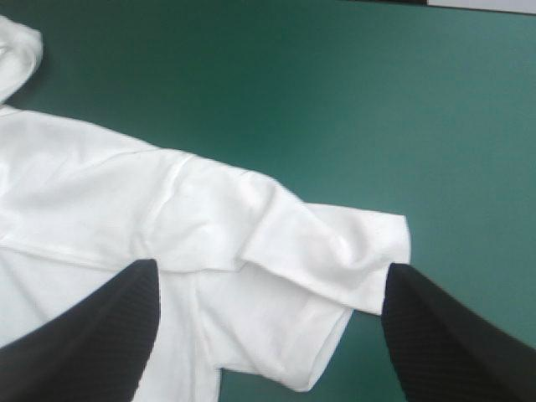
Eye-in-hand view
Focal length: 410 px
aligned with the sleeve seen at (265, 326) within 50 millimeters? Reply YES or NO.
Answer: NO
aligned with the t-shirt seen at (266, 271) within 51 millimeters? Reply YES or NO.
Answer: NO
Range to the sleeve seen at (265, 326), in millimeters? A rough figure will do.
Answer: Roughly 254 millimeters.
How much more forward travel do the fingers need to be level with the t-shirt seen at (266, 271), in millimeters? A rough figure will do.
Answer: 125 millimeters forward.
